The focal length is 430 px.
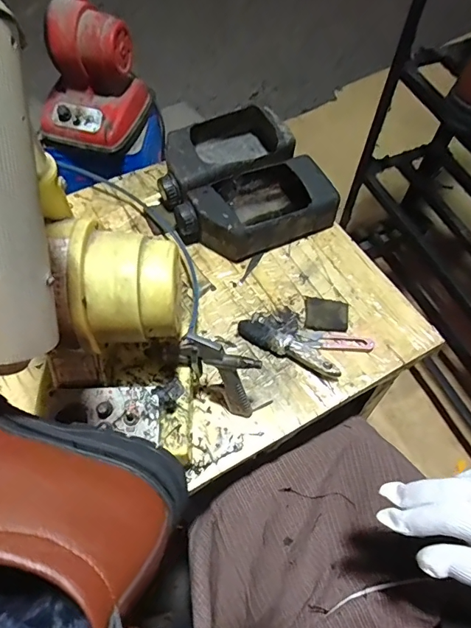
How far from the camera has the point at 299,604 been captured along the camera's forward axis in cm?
43.1

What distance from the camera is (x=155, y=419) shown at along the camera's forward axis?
435 millimetres

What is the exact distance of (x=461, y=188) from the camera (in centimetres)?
106.8

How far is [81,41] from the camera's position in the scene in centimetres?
89.4

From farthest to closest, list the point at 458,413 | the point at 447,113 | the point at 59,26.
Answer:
the point at 458,413
the point at 59,26
the point at 447,113

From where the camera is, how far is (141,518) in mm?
239

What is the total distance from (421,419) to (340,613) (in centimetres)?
74.6

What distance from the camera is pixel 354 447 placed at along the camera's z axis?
52.2 cm

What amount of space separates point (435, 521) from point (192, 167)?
55.8 centimetres

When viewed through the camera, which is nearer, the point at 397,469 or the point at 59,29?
the point at 397,469

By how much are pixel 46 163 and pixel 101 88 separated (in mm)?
713

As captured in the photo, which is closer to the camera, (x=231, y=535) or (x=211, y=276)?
(x=231, y=535)

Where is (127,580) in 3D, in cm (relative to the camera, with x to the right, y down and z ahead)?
(-5.6, 13.7, 20.6)

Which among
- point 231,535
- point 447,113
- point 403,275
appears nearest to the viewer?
point 231,535

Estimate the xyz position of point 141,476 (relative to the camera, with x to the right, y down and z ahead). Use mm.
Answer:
(-60, 104, 263)

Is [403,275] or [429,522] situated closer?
[429,522]

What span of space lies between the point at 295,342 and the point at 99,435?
31.3 centimetres

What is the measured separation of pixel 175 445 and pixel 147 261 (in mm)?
189

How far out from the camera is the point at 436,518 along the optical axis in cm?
30.6

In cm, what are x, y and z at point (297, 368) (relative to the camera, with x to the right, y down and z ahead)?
(8.1, 7.3, 54.8)

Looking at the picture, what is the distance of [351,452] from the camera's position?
51.8cm

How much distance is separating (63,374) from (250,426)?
0.22 metres

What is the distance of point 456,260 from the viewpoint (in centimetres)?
92.6
